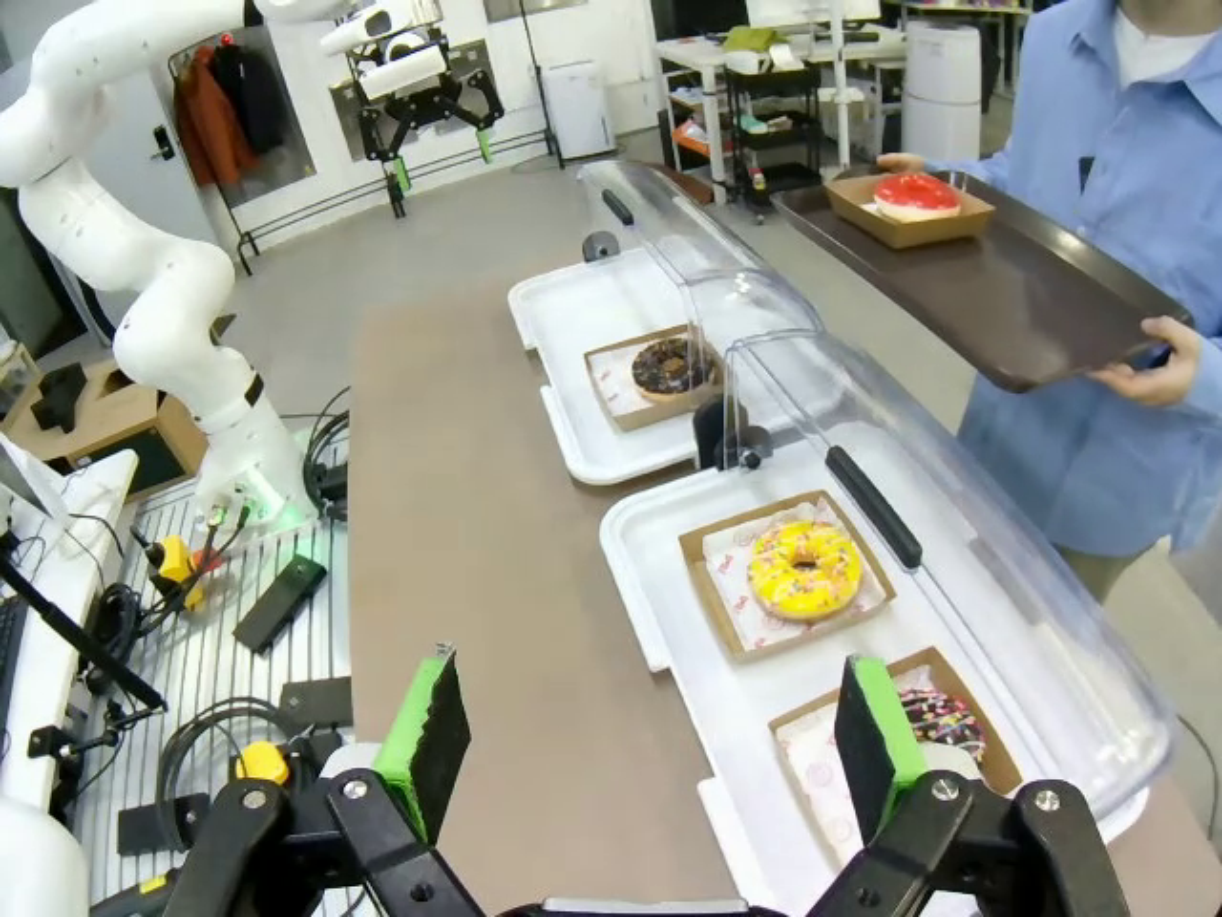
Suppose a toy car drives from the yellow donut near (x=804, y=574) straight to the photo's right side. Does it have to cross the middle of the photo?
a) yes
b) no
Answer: b
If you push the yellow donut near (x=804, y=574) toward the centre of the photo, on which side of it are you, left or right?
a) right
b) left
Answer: a
